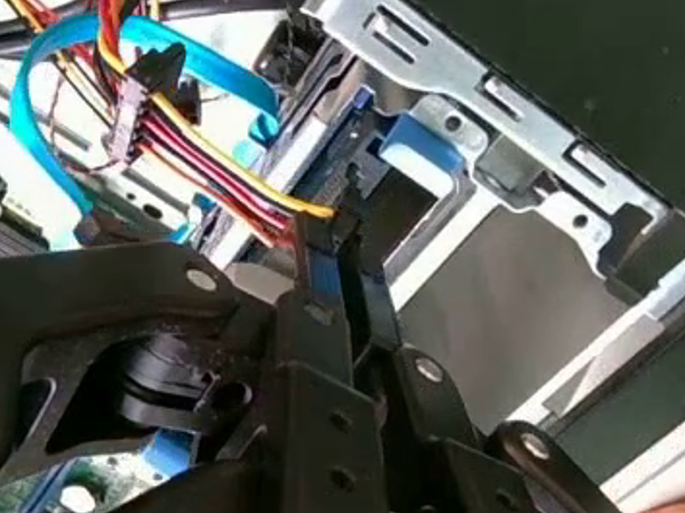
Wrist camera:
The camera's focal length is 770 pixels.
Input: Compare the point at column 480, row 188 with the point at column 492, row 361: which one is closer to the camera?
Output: The point at column 480, row 188
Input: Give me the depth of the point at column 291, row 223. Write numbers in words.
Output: Sixteen centimetres
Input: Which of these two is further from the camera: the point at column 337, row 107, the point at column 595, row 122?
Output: The point at column 337, row 107
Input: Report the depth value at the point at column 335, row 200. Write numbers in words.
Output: Seventeen centimetres
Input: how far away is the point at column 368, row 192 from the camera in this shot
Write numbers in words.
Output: Seventeen centimetres
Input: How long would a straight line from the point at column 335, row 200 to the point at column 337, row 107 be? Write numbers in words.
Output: Two centimetres
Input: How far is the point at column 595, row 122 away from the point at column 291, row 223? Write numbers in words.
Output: Six centimetres
